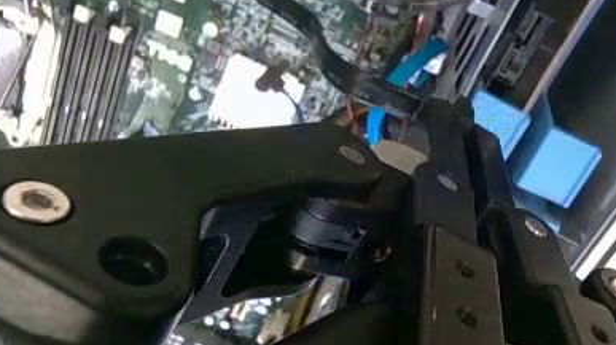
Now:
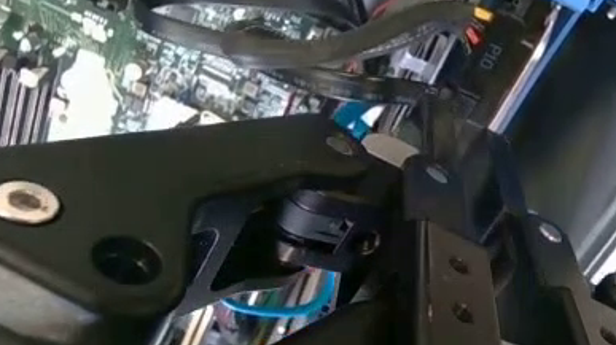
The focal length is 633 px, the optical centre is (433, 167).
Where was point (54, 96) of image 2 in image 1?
[135, 53]
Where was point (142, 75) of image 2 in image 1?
[217, 33]
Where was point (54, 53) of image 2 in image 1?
[139, 12]
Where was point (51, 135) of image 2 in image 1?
[130, 91]
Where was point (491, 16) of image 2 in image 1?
out of view
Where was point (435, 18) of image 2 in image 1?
out of view
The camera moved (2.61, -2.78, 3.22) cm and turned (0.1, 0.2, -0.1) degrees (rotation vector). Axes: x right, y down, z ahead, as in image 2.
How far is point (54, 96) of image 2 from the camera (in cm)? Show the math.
Same point in image 1: (135, 53)
Lens distortion: small
With the camera's turn undone = (135, 53) rotated by (-0.1, -0.2, 0.1) degrees = (133, 53)
Disparity in x = 133 − 54 = 79 px
Pixels from centre = 133 − 433 = -300 px
Depth = (focal length × move right − pixels from centre × move ahead) / disparity = (633 × 2.61 − (-300) × 3.22) / 79 = (1652.13 − (-966)) / 79 = 2618.13 / 79 = 33.1 cm
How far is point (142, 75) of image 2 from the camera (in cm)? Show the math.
Same point in image 1: (217, 33)
Lens distortion: small
With the camera's turn undone = (217, 33) rotated by (-0.1, -0.2, 0.1) degrees = (215, 34)
Disparity in x = 215 − 142 = 73 px
Pixels from centre = 215 − 433 = -218 px
Depth = (focal length × move right − pixels from centre × move ahead) / disparity = (633 × 2.61 − (-218) × 3.22) / 73 = (1652.13 − (-701.96)) / 73 = 2354.09 / 73 = 32.2 cm
